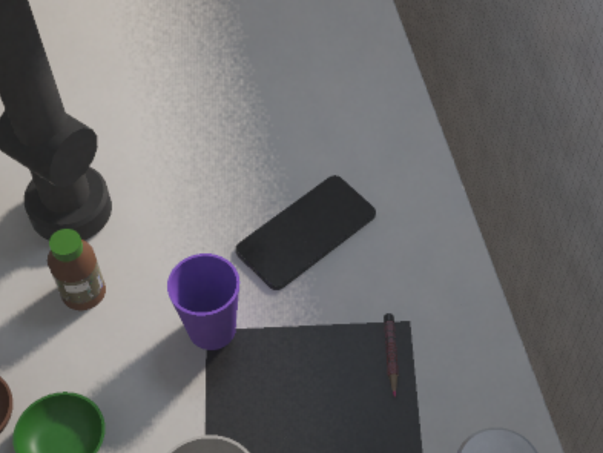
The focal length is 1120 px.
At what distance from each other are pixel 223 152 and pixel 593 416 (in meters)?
0.716

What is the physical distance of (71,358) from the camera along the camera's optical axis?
1.161m

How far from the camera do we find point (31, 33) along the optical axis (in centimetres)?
101.1

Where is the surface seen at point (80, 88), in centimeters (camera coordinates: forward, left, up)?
(135.6, 25.7, 16.1)

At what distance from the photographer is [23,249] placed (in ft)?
4.049

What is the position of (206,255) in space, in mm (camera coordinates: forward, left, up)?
(1115, 93, -29)

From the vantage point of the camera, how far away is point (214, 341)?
114.2 cm

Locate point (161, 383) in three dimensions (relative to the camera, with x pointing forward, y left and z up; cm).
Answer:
(114.3, 13.9, -15.7)

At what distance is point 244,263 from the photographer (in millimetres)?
1217

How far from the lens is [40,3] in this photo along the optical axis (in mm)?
1431

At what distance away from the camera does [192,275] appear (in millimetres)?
1133

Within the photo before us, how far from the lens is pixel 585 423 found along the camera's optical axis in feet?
5.480

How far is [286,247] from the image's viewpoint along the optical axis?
1.218m
